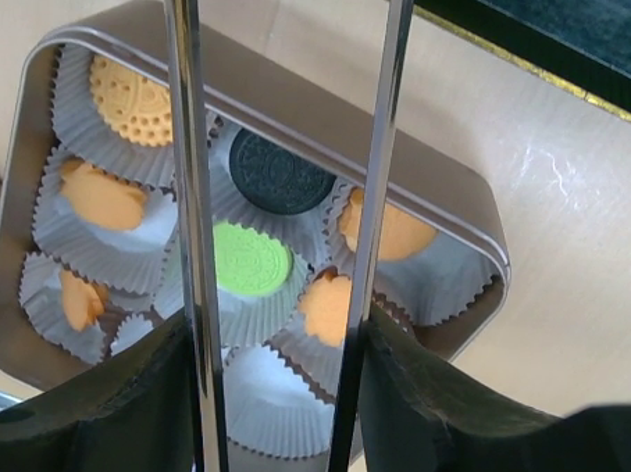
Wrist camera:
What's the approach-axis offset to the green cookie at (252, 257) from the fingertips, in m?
Approx. 0.080 m.
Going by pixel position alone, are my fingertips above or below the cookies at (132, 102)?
The fingertips appear below the cookies at (132, 102) in the image.
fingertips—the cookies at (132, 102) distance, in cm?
12.5 cm in a straight line.
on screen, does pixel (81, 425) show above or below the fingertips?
In the frame, pixel (81, 425) is below the fingertips.
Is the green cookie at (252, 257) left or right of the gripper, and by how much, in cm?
About 1.7 cm to the left.
